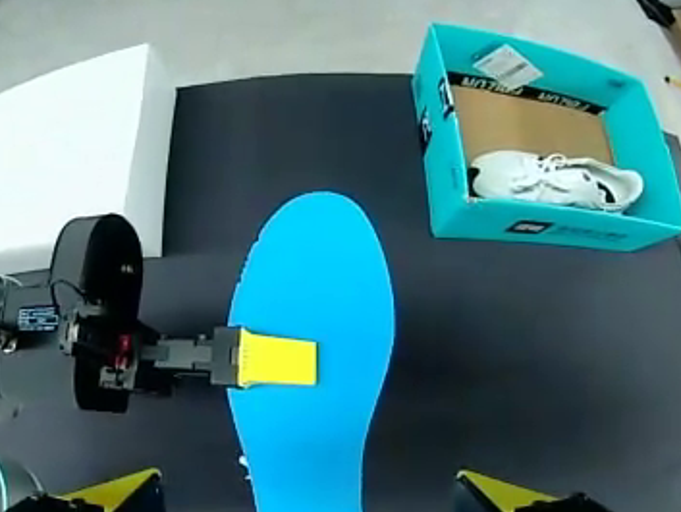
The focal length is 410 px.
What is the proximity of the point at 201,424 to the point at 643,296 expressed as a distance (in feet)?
2.570

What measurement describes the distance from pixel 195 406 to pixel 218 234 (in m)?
0.251

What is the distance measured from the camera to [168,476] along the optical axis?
488 millimetres

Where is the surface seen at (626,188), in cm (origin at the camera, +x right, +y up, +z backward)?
(45.0, 12.9, -52.4)

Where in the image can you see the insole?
(311, 406)

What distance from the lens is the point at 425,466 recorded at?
511 millimetres

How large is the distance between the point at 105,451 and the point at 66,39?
2201 mm

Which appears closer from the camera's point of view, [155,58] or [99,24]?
[155,58]

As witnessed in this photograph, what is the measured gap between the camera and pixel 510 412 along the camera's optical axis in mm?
535

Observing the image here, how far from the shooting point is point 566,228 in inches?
20.39

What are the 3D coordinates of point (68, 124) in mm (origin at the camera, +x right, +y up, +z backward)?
(-374, 206, -462)

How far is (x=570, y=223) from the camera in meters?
0.491

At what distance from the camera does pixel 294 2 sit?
1.668 m

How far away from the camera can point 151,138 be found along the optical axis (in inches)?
20.45

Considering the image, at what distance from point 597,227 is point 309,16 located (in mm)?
1641

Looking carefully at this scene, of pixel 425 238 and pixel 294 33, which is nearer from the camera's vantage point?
pixel 425 238

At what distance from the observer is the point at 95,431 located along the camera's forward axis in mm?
497

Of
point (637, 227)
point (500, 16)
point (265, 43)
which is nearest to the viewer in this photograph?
point (637, 227)
